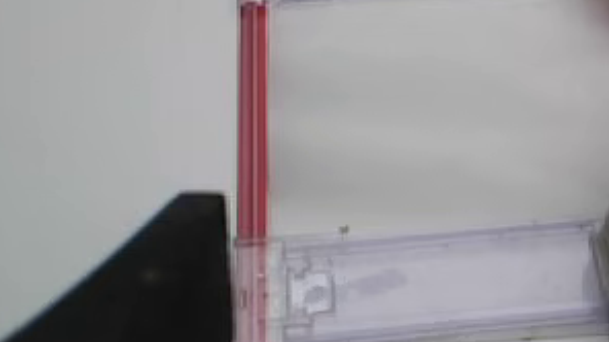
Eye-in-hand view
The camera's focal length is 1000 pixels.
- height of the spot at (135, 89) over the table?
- It's 0.000 m up.
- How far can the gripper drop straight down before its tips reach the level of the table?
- I'd estimate 0.208 m.
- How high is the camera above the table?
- It's 0.325 m up.
